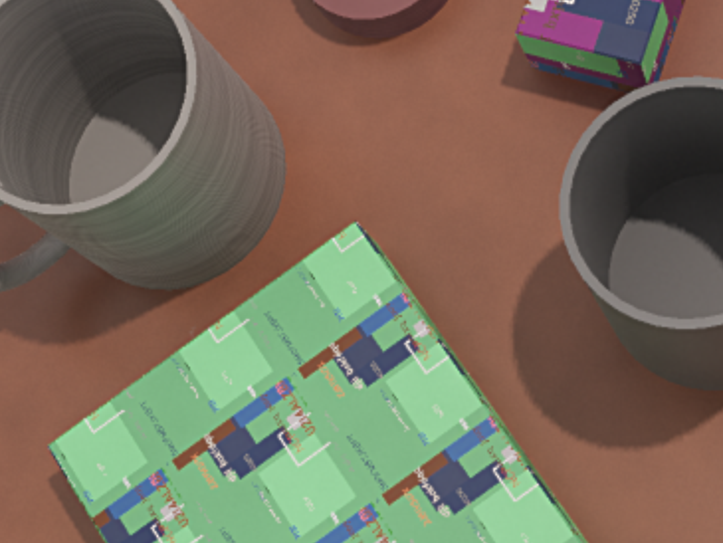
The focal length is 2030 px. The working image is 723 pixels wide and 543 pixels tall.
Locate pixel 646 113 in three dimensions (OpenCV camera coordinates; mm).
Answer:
(88, -49, 625)

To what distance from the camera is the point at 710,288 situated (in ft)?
2.23

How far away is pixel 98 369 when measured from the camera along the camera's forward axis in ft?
2.41

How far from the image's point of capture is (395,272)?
2.290 ft

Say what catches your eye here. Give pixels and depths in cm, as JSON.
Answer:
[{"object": "mug", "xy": [94, 121], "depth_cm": 75.5}]

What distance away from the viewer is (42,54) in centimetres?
70.4

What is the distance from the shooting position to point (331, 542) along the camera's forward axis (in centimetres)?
66.3

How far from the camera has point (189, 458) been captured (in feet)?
2.24

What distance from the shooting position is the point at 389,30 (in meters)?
0.73

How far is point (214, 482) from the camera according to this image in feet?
2.23
